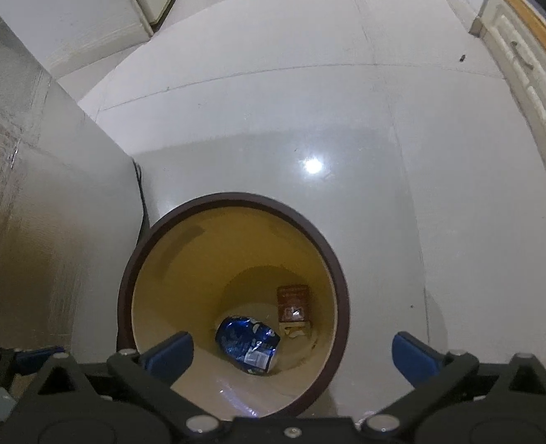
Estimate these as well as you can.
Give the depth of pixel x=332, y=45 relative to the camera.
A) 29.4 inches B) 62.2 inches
A

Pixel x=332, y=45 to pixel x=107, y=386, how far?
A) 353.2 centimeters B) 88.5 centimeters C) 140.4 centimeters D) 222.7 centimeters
B

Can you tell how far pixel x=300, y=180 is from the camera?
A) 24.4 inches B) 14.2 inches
A

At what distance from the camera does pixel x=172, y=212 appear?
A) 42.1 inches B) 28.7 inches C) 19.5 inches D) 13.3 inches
D

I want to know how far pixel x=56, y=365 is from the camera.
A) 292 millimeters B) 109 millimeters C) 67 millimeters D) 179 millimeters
C

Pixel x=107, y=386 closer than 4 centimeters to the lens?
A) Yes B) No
B

